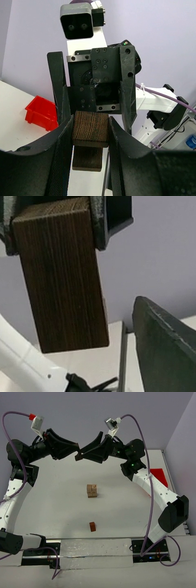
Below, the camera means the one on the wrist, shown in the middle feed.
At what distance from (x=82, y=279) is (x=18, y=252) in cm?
2.7

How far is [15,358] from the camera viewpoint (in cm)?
54.0

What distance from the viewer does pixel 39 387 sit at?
1.859 ft

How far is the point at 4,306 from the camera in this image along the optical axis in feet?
3.007

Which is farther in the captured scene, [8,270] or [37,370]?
[8,270]

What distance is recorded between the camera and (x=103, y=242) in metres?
0.138

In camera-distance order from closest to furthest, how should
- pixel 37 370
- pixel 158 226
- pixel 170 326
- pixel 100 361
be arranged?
pixel 170 326 → pixel 37 370 → pixel 158 226 → pixel 100 361

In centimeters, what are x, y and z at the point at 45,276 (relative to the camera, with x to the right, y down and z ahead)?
(-2.1, -0.7, 14.2)

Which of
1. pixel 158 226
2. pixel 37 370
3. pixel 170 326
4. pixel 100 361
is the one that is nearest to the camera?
pixel 170 326

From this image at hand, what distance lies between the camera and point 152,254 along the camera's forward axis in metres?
0.778

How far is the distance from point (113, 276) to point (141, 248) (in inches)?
3.74

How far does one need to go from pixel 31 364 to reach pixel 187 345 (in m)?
0.487

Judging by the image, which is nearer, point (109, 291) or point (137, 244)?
point (137, 244)

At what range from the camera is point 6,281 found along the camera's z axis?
86.3cm

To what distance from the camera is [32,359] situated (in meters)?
0.559

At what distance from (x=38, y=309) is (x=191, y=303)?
2.394 ft

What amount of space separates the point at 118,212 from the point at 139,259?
590mm

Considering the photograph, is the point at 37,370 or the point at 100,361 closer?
the point at 37,370

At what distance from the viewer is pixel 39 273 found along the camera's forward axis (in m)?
0.141

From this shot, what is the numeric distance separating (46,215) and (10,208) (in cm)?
1.8

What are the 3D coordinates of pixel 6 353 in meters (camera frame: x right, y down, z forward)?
(-0.135, 0.087, 0.532)

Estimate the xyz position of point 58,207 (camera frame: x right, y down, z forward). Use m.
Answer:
(-0.016, -0.035, 0.141)

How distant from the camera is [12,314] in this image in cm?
92.8
